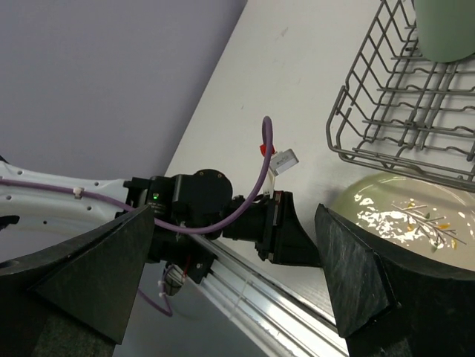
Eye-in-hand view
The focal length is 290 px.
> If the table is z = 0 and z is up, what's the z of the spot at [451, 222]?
0.0cm
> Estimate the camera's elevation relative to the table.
41.0cm
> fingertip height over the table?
31.0cm
